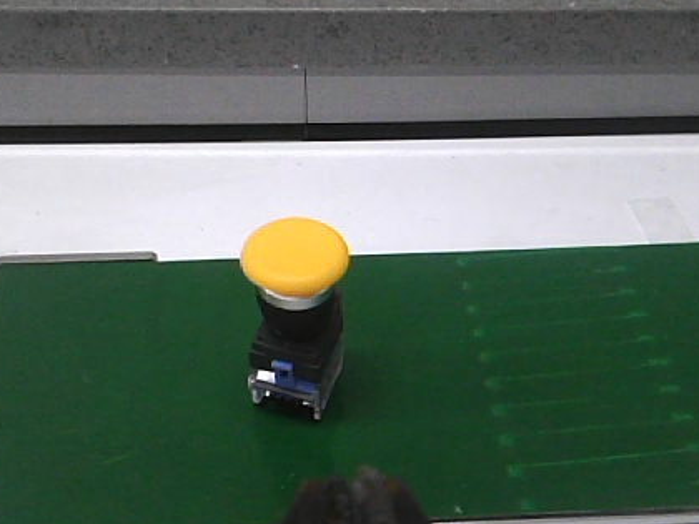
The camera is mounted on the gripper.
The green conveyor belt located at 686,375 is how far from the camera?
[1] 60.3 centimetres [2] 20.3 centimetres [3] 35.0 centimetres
3
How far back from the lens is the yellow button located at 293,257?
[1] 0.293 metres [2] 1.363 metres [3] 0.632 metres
1
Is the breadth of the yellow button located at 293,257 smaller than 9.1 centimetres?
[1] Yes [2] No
1
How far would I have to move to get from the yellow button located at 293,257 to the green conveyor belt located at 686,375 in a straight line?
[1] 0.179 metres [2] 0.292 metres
1
